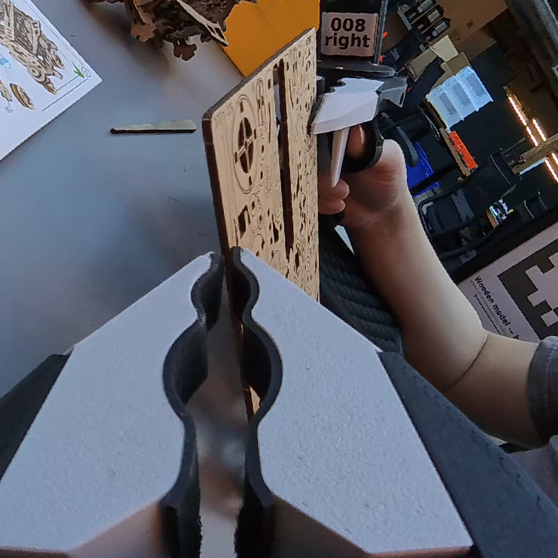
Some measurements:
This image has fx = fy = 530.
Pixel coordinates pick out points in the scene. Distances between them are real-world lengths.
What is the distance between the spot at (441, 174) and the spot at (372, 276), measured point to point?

4466 millimeters.

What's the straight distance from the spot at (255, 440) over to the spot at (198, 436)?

156 millimeters.

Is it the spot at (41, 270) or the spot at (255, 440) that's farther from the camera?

The spot at (41, 270).

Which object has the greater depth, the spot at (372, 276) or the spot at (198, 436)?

The spot at (372, 276).

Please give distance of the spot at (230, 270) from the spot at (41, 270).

108 millimeters.

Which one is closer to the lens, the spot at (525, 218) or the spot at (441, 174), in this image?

The spot at (525, 218).

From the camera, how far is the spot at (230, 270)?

126 millimeters.

